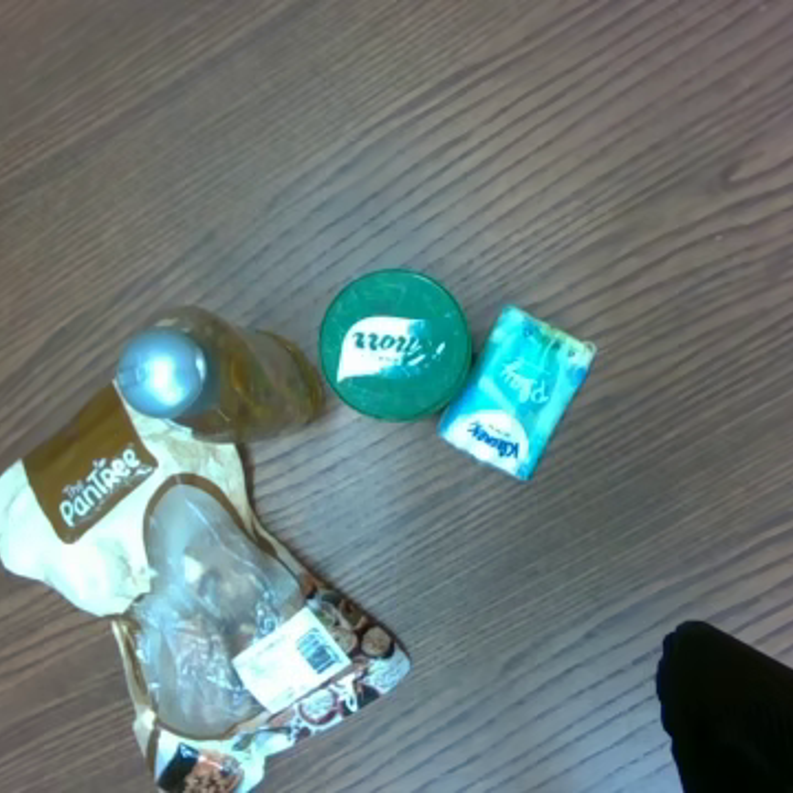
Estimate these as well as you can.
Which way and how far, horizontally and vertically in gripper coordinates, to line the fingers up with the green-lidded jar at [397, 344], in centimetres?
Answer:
right by 3.1 and down by 3.4
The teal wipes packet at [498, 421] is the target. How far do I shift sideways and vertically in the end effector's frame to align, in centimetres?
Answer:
right by 8.6 and down by 8.7
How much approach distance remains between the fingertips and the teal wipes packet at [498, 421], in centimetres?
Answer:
24.3
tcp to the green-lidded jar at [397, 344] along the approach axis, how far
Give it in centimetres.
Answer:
20.9
